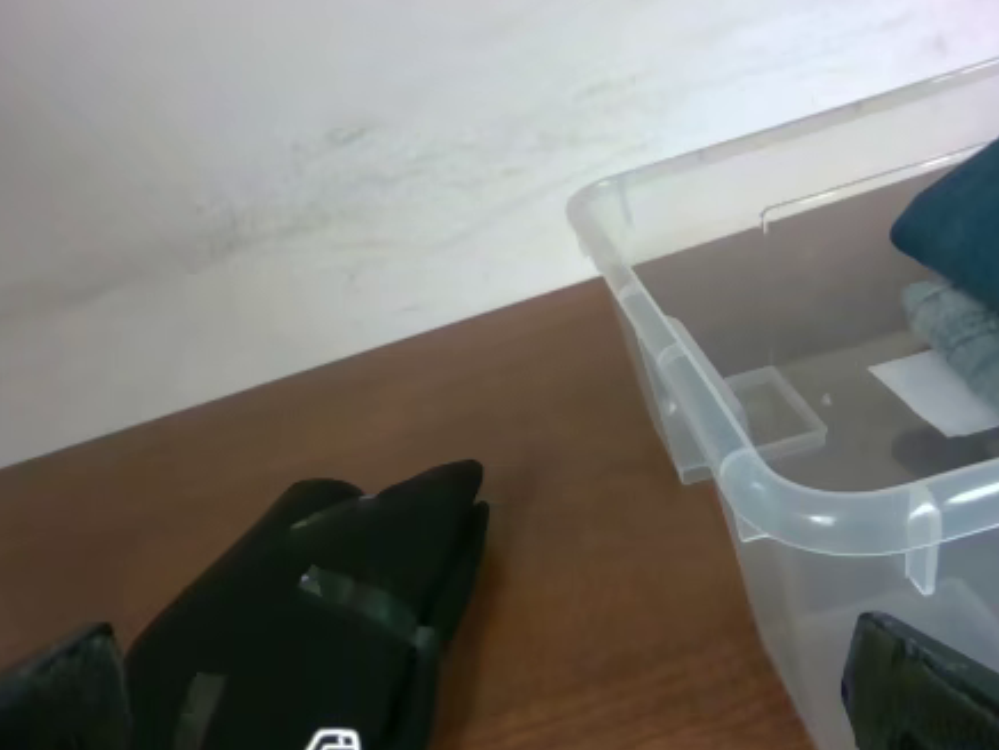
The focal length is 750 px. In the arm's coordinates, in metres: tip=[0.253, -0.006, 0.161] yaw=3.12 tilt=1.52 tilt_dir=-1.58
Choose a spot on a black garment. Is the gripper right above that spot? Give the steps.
Black garment: pixel (307, 645)
Spot straight below the gripper: below the image
Offset right in the image ≈ -0.104 m
Offset up in the image ≈ 0.128 m
Image right, in the arm's axes = (cos(yaw), sin(yaw)) = (cos(3.12), sin(3.12)) = (-1.000, 0.022)
Image up, in the arm's axes = (-sin(yaw), cos(yaw)) = (-0.022, -1.000)
Move = offset right × image right + offset up × image up = -0.104 × (-1.000, 0.022) + 0.128 × (-0.022, -1.000) = (0.101, -0.130) m
Goal = tip + move = (0.253, -0.006) + (0.101, -0.130) = (0.354, -0.136) m
Length of the move = √(0.101² + (-0.130)²) = 0.165 m
Lined up (within 0.02 m)? 0.165 ≥ 0.02, so no
